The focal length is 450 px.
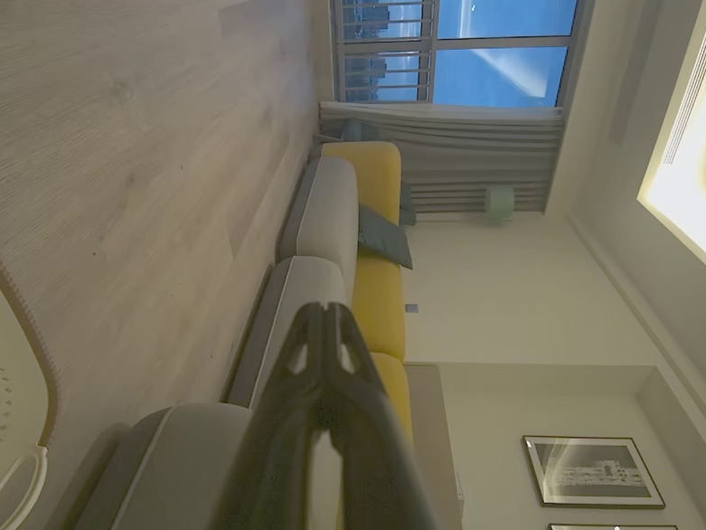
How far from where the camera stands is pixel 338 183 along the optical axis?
2.752 metres

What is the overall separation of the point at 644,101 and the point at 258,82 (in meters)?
3.352

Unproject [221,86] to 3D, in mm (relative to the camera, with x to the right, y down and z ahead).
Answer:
(-436, -593, 1437)

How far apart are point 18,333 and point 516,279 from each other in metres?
3.512

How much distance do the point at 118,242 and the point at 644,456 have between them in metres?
3.004

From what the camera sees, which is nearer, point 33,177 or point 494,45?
point 33,177

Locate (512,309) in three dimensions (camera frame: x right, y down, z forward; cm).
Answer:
(114.6, 32.3, 324.4)

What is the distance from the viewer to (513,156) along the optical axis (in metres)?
4.051

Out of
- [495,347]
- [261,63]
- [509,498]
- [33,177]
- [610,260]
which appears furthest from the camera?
[610,260]

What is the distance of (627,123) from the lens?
12.616ft

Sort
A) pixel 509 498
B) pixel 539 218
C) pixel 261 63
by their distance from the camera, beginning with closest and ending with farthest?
pixel 261 63
pixel 509 498
pixel 539 218

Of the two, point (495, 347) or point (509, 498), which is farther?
point (495, 347)

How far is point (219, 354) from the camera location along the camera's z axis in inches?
55.66

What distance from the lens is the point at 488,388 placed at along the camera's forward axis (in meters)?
2.915

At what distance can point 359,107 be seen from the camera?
3969 mm

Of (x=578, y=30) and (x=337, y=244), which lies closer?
(x=337, y=244)

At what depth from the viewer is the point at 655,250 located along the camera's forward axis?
339.4cm

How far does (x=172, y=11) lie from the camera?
1072 mm

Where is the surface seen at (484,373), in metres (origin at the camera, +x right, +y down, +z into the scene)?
(0.834, 0.698, 2.862)

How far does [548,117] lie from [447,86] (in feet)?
3.175

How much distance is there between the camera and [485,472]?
8.192 ft

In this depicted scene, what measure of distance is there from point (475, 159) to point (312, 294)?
2.820 meters

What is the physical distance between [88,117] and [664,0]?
171.00 inches
